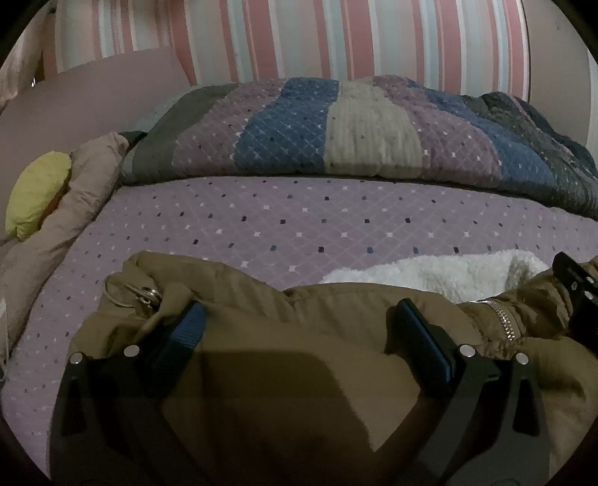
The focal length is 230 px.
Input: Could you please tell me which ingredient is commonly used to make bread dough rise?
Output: Yeast
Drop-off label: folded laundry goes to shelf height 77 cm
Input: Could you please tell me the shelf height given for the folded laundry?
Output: The shelf height given is 77 cm.
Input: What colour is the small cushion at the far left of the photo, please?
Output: Yellow
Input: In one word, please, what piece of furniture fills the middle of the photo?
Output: Bed
Input: Relative to the camera, is the purple dotted bed cover at (x=262, y=224) nearer than the striped quilt at (x=336, y=127)? Write 1 for yes and 0 for no.
Output: 1
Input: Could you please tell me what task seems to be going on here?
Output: A brown garment seems to be being handled over a bed, perhaps to fold or arrange it.
